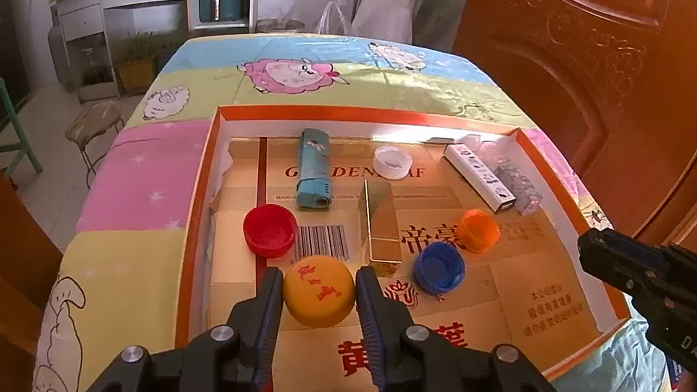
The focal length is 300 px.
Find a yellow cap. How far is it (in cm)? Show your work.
Location: (319, 294)
Endpoints: (312, 255), (324, 327)
Span in the image = sqrt((324 - 312)^2 + (327 - 255)^2) = 73 px
Actual span: about 3.0 cm
Distance from the camera = focal length * actual span / span in the image = 300 * 3.0 / 73 = 12.3 cm
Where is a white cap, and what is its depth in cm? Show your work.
Location: (391, 161)
Endpoints: (374, 156), (410, 168)
Span in the image = sqrt((410 - 374)^2 + (168 - 156)^2) = 38 px
Actual span: about 3.0 cm
Distance from the camera = focal length * actual span / span in the image = 300 * 3.0 / 38 = 23.7 cm
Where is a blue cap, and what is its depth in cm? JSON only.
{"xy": [440, 267], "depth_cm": 16.6}
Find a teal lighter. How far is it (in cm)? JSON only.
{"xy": [314, 194], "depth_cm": 18.9}
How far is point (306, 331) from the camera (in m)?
0.145
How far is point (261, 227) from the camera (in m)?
0.171
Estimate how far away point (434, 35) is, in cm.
127.6
